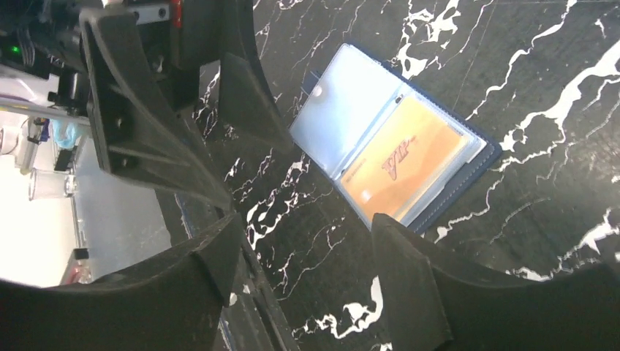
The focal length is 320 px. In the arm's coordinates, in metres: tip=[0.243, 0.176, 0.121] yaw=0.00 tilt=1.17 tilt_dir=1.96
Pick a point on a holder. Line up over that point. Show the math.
Holder: at (322, 118)
Where the gripper would land: (407, 220)
Error right in the picture ~ -0.064 m
Error up in the picture ~ 0.088 m
Picture right, in the arm's axes = (cos(yaw), sin(yaw)) = (cos(0.00), sin(0.00)) = (1.000, 0.000)
Picture up, in the arm's axes = (-sin(yaw), cos(yaw)) = (0.000, 1.000)
Move = error right * picture right + error up * picture up = -0.064 * (1.000, 0.000) + 0.088 * (0.000, 1.000) = (-0.064, 0.088) m
Target = tip + move = (0.243, 0.176) + (-0.064, 0.088) = (0.179, 0.264) m
Distance to move = sqrt((-0.064)**2 + 0.088**2) = 0.109 m
Lined up already (within 0.02 m)? 0.109 >= 0.02, so no
